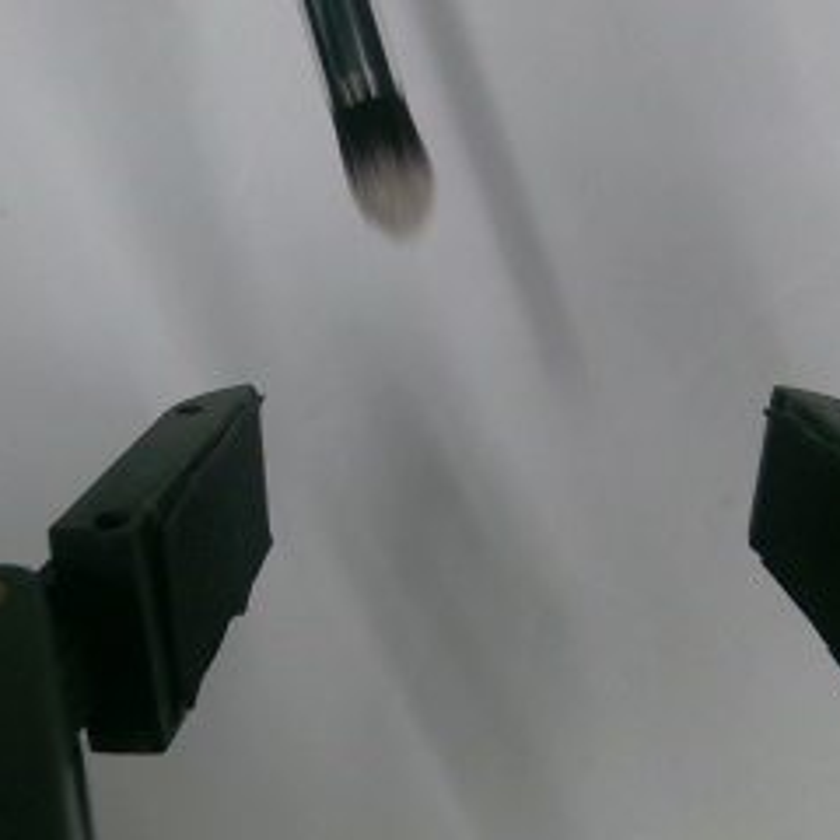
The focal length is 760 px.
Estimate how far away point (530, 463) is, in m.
0.155
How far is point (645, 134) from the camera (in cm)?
14.8
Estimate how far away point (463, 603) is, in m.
0.159
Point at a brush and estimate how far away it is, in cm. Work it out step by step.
Pixel: (386, 166)
Endpoints: (334, 125), (404, 102)
Span in the image = √((404 - 334)² + (125 - 102)²) = 74 px
Actual span ≈ 1.4 cm
Depth = focal length · actual span / span in the image = 760 · 1.4 / 74 = 14.4 cm
